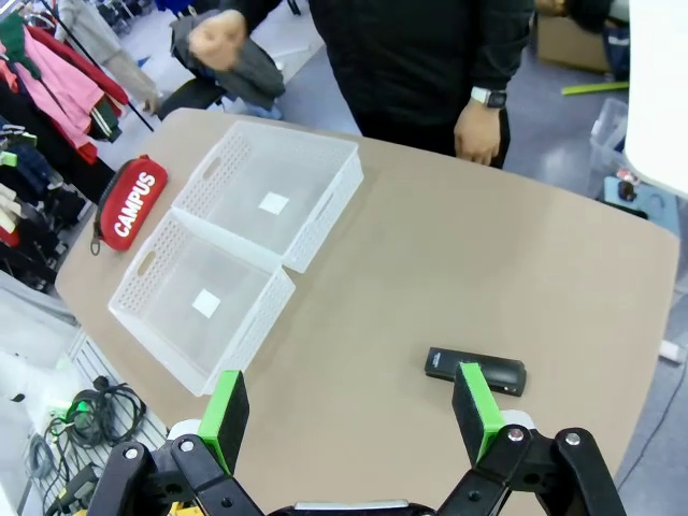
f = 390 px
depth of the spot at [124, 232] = 30 inches
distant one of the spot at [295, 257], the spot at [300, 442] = The spot at [295, 257]
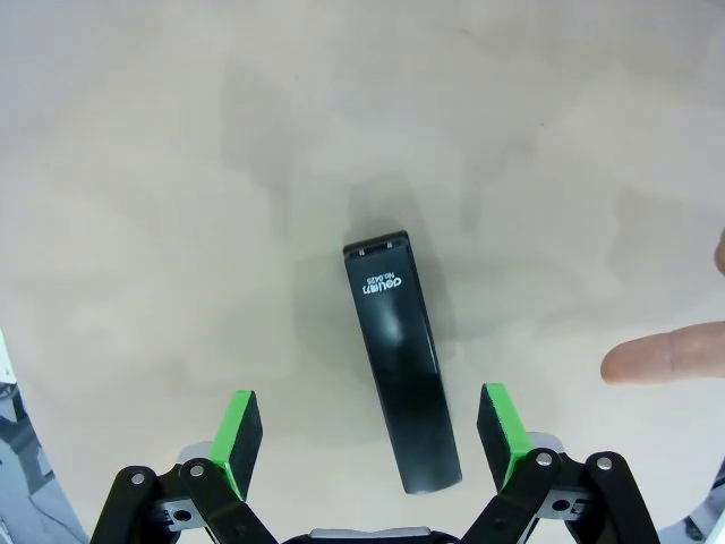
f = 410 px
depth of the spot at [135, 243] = 8 inches
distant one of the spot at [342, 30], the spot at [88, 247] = The spot at [88, 247]
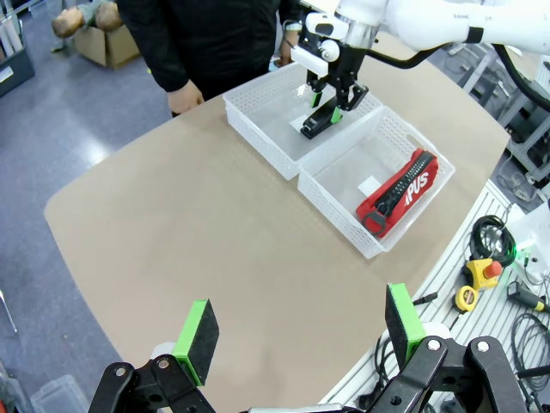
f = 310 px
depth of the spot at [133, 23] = 21 inches
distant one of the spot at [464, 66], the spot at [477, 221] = The spot at [464, 66]
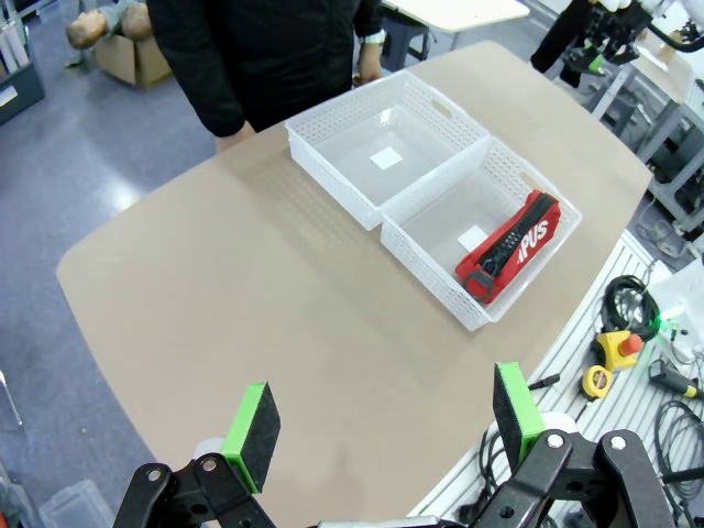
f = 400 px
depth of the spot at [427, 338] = 21 inches
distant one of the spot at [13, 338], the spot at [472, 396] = The spot at [13, 338]
